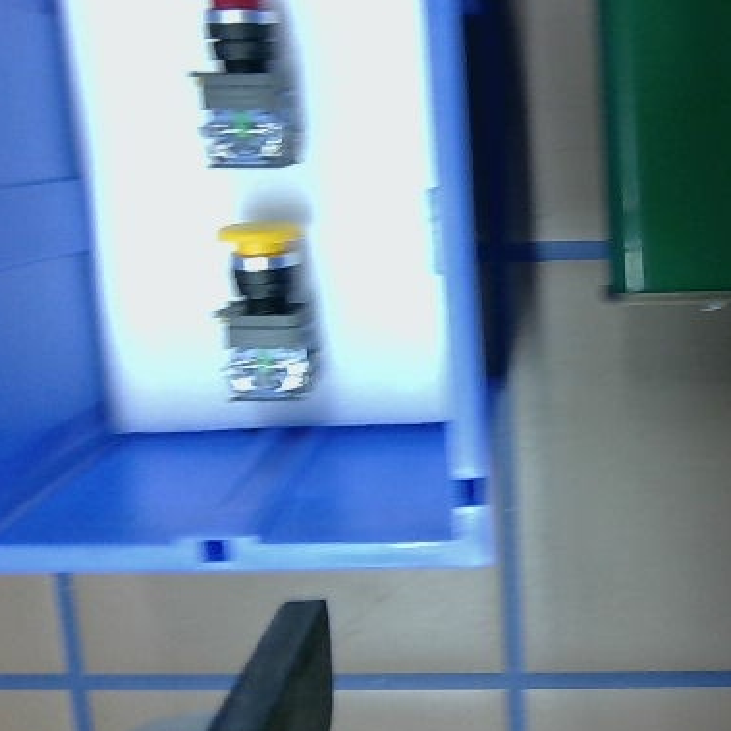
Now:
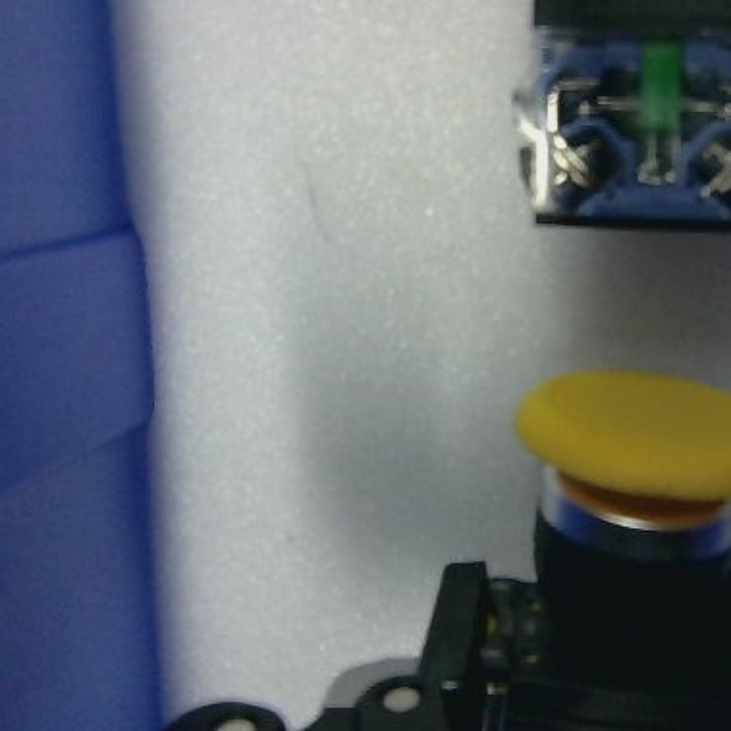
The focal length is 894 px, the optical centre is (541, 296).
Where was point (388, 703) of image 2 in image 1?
on the gripper
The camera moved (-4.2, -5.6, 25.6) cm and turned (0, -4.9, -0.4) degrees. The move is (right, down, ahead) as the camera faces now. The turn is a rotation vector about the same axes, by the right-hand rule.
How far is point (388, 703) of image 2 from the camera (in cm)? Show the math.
Match in image 1: it moves with the camera, so can't triangulate
Depth by eye ≈ 11.3 cm
